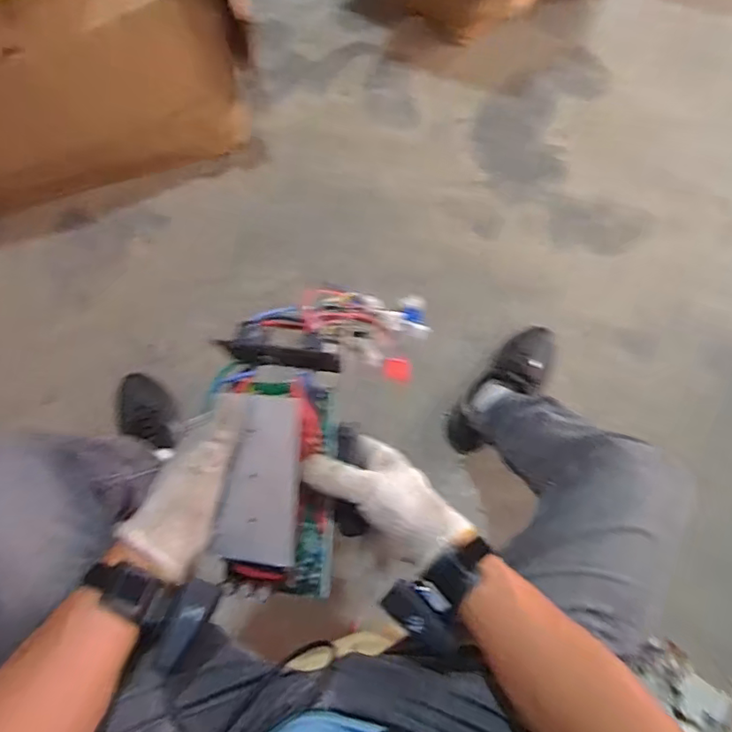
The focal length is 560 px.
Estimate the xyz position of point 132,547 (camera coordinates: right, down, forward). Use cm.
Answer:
(-18.5, 14.4, 44.4)

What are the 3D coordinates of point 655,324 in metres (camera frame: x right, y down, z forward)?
(0.561, -0.081, 1.087)

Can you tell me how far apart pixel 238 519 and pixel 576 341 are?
2.629 feet

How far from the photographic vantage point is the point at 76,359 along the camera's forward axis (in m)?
1.095

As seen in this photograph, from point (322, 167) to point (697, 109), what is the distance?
806mm

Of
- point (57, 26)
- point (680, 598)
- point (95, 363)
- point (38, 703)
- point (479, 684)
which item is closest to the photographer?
point (38, 703)

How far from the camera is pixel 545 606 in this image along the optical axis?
43.1 centimetres

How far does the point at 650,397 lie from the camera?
103.9 centimetres

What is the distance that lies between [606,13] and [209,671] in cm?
146.1

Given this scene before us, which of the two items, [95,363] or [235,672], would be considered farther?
[95,363]

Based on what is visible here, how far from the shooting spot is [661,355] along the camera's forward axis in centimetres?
107.1

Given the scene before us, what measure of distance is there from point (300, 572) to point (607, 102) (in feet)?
3.849

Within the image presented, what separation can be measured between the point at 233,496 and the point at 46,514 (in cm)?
14.5

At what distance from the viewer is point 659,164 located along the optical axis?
1.175 meters

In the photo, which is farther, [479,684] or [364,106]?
[364,106]

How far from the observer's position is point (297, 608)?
2.938 feet

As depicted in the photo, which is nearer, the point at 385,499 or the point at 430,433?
the point at 385,499

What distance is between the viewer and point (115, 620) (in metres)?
0.431

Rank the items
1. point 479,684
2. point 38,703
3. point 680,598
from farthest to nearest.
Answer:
point 680,598
point 479,684
point 38,703

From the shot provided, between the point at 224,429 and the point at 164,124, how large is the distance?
78.8 cm

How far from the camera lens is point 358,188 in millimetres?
1156

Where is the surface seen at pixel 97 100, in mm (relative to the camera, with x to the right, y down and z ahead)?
(-451, -447, 943)

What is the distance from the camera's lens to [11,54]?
84.5cm
